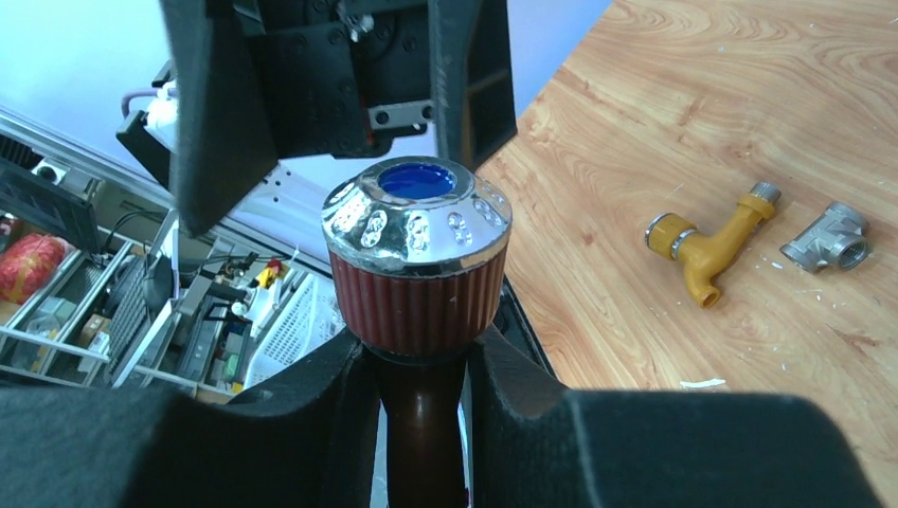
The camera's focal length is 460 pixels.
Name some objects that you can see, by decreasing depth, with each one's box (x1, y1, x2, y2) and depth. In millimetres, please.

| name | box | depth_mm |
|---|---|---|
| white plastic basket | [245, 274, 344, 388] | 864 |
| black monitor | [0, 159, 102, 254] | 662 |
| yellow pipe fitting | [645, 182, 780, 309] | 394 |
| silver metal pipe fitting | [780, 202, 872, 273] | 300 |

